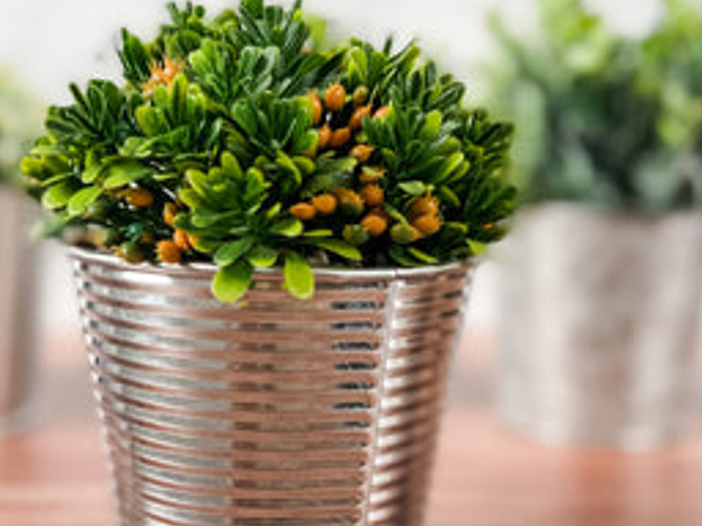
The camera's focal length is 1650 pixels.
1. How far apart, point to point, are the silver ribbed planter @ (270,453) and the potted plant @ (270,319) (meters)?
Somewhere around 0.025m.
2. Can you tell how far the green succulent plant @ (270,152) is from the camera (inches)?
Roughly 11.2in.
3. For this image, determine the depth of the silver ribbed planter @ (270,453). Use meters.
Estimated at 0.300m.
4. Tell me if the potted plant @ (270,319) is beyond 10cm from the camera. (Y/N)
Y
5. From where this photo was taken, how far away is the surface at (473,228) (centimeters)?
Roughly 30.6cm from the viewpoint.
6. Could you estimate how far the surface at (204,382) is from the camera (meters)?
About 0.298m.
